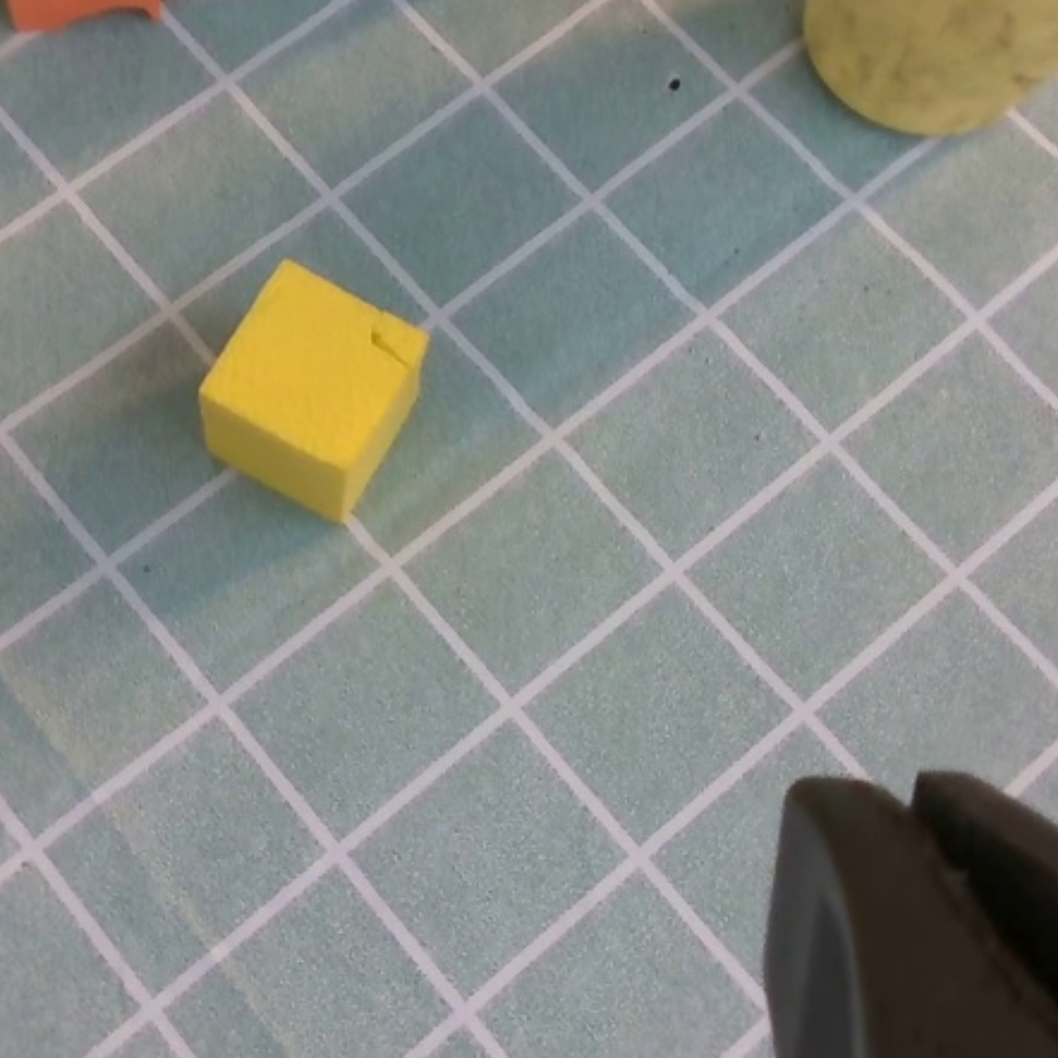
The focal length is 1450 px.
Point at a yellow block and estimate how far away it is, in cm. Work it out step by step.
Pixel: (307, 393)
Edge pixels: (262, 480), (359, 299)
Size in the image = sqrt((359 - 262)^2 + (480 - 299)^2) = 205 px
True size ≈ 4.7 cm
Distance = focal length * true size / size in the image = 1450 * 4.7 / 205 = 33.2 cm
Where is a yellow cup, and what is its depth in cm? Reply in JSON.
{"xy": [937, 22], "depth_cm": 32.6}
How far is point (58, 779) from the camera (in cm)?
31.3
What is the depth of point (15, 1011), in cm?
29.7
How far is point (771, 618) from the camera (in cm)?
32.9
